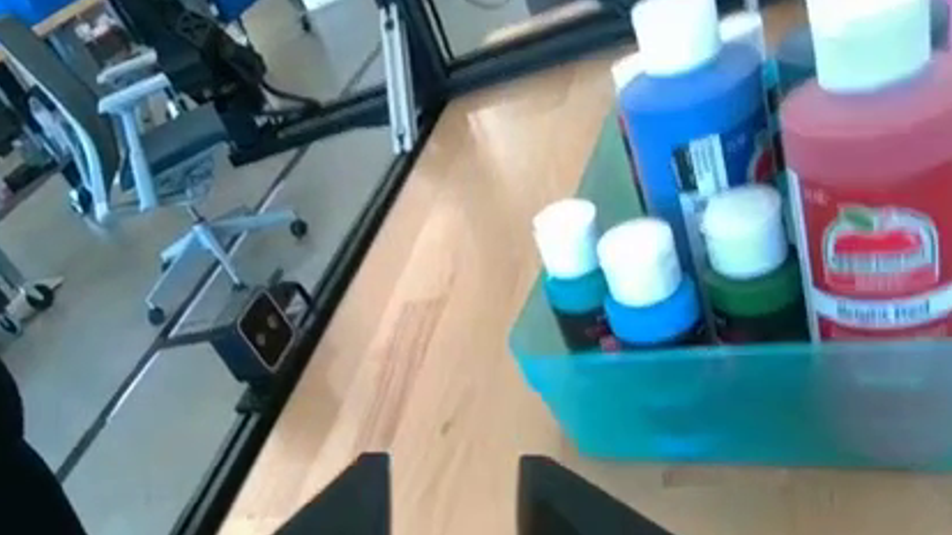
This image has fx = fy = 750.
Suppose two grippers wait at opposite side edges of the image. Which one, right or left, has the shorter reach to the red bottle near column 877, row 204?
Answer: right
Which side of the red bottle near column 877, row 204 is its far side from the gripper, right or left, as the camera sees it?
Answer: right
